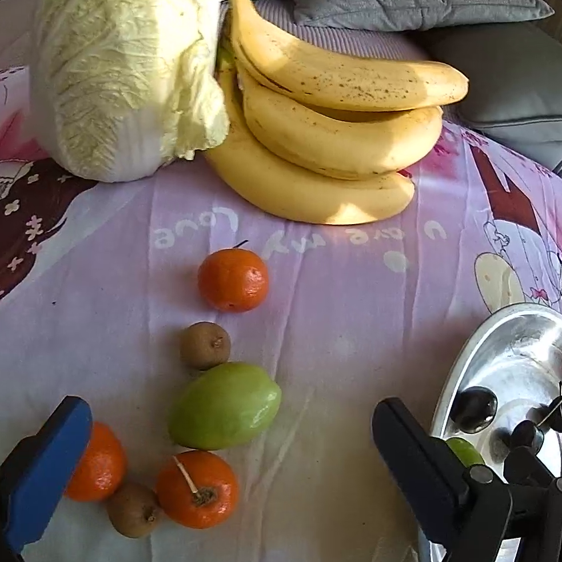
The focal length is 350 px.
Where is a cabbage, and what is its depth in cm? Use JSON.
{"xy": [124, 91], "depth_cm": 14.0}
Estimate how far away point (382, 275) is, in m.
0.211
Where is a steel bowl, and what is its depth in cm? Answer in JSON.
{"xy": [525, 351], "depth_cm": 19.3}
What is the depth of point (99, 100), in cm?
14.4
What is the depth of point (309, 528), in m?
0.147
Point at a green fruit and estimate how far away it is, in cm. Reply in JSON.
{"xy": [232, 403], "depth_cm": 14.8}
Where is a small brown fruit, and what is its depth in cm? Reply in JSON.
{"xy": [204, 341], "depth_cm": 16.7}
